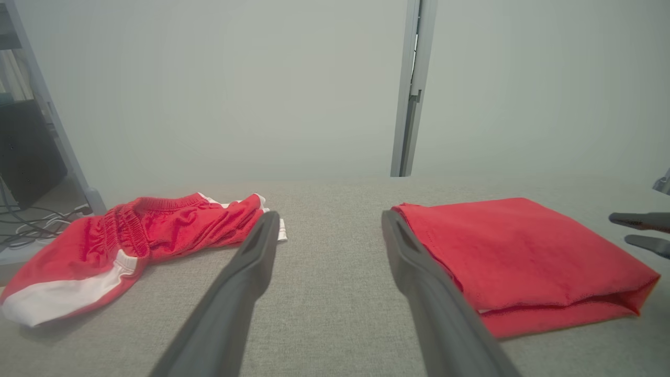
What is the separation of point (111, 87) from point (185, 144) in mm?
223

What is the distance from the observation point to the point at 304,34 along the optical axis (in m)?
0.627

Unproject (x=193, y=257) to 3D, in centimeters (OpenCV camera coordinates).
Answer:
(-15.8, 6.6, 29.2)

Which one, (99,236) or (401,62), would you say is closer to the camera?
(99,236)

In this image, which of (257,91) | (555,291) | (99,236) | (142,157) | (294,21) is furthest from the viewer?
(142,157)

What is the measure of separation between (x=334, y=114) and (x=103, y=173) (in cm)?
72.4

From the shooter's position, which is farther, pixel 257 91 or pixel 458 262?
pixel 257 91

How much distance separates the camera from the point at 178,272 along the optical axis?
10.77 inches

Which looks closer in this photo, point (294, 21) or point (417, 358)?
point (417, 358)

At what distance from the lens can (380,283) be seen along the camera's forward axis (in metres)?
0.254

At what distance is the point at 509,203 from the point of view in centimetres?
30.9

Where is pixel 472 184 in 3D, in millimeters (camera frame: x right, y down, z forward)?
(254, -28, 461)

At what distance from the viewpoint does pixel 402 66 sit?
67.2 centimetres

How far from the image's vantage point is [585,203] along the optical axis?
1.290 feet

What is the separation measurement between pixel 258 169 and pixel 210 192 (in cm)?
34.0

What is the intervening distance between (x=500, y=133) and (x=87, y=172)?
126.5cm

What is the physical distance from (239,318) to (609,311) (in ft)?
1.032

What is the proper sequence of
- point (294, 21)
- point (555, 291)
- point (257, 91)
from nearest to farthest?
1. point (555, 291)
2. point (294, 21)
3. point (257, 91)

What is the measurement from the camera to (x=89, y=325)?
0.727 feet

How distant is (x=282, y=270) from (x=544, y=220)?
0.278m

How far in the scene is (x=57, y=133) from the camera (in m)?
0.695

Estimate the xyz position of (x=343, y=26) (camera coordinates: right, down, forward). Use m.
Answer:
(0.026, -0.426, 0.623)

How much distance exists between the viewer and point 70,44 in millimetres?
602
